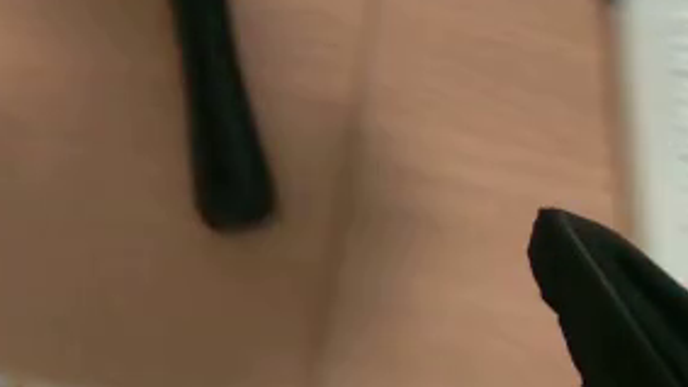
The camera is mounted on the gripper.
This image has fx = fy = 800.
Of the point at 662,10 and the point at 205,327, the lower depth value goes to the point at 205,327.
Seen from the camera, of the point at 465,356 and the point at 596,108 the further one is the point at 596,108.
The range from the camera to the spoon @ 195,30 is 24.3 cm.
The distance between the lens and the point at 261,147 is 24.3 cm.
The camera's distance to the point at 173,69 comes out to 25.2 cm.
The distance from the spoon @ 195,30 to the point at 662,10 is 16.4 cm.
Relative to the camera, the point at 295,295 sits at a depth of 24.1 cm.
